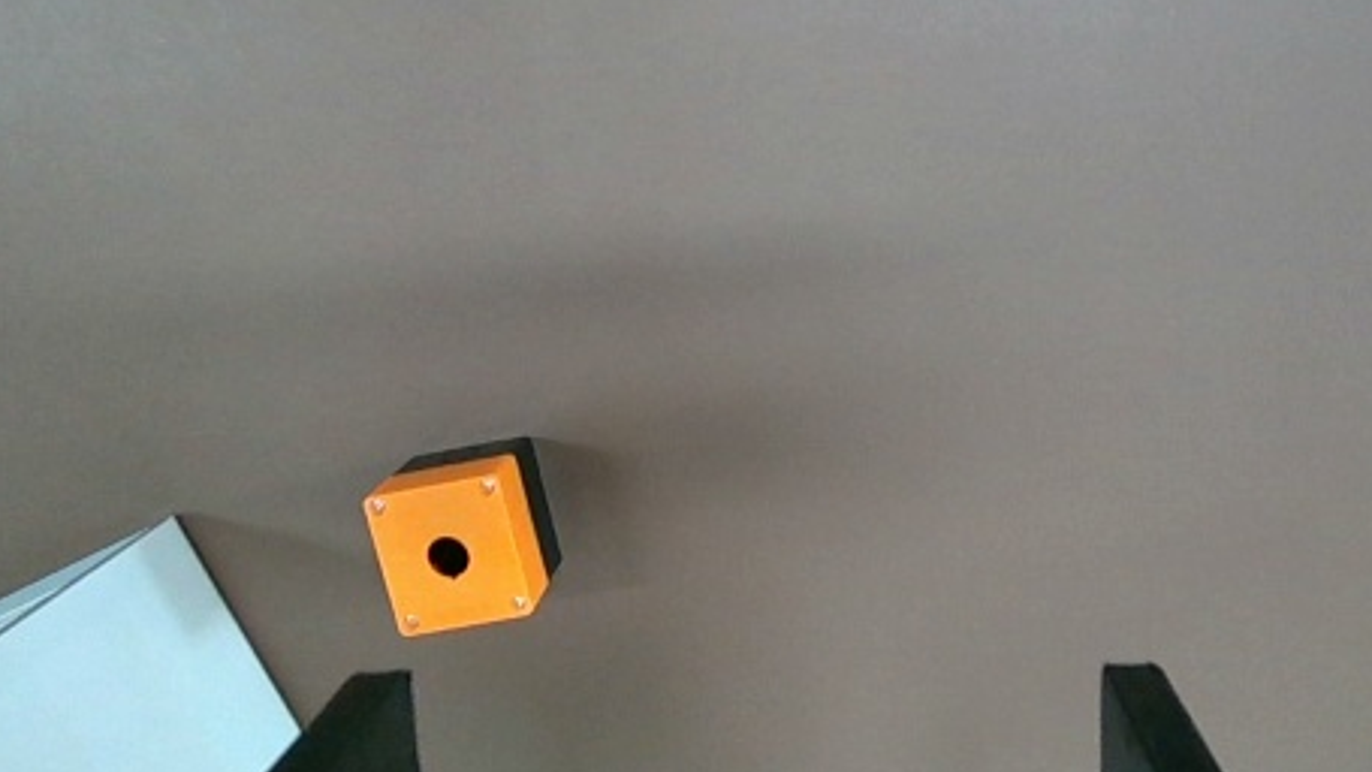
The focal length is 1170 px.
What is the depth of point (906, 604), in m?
0.663
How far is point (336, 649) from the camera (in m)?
0.672
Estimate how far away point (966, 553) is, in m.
0.657
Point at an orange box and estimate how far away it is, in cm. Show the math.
Pixel: (462, 529)
Edges: (379, 559), (549, 519)
Size in pixels = sqrt((549 - 379)**2 + (559 - 519)**2) = 175 px
True size ~ 8.8 cm
Depth = focal length * true size / size in pixels = 1170 * 8.8 / 175 = 58.8 cm
